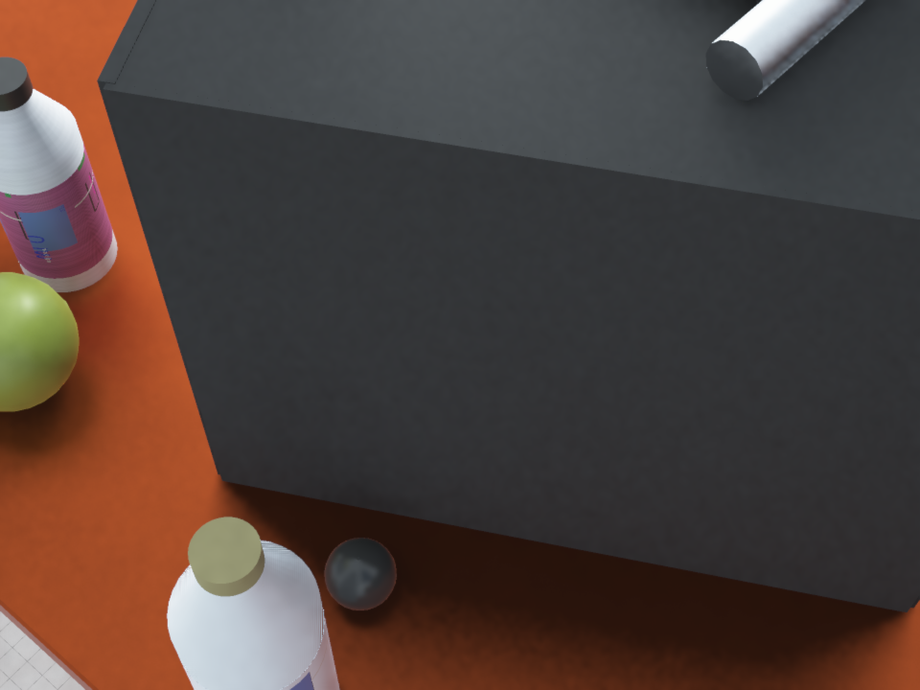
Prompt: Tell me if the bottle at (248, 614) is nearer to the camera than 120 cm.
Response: yes

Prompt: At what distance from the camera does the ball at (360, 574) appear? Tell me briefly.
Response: The ball at (360, 574) is at a depth of 72.3 cm.

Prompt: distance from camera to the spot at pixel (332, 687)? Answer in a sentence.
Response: By my estimate, the spot at pixel (332, 687) is 66.7 cm from the camera.

